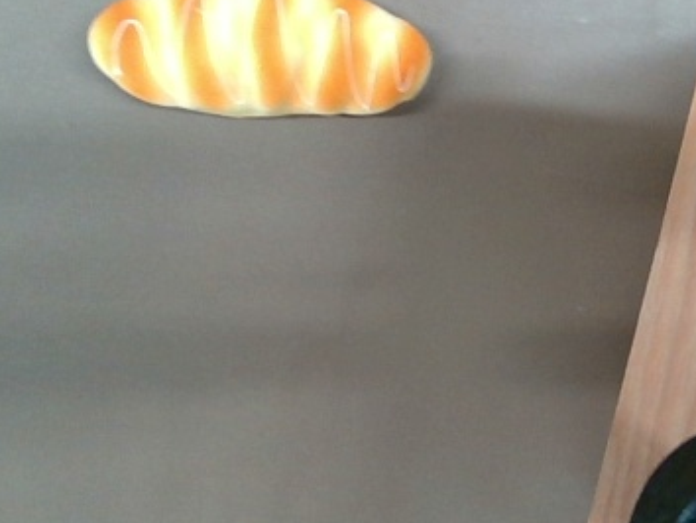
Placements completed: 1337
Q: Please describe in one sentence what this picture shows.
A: A bread-like object with orange and pale yellow stripes lies on a grey surface, with a strip of wood and part of a dark, curved object visible at the right side.
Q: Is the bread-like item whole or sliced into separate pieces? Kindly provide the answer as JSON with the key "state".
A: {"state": "whole"}
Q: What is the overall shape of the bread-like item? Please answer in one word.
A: Oval
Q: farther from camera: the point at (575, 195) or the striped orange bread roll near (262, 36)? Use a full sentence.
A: In this photo, of the point at (575, 195) and the striped orange bread roll near (262, 36), the more distant one is the point at (575, 195).
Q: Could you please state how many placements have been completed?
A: A total of 1337 placements have been completed.
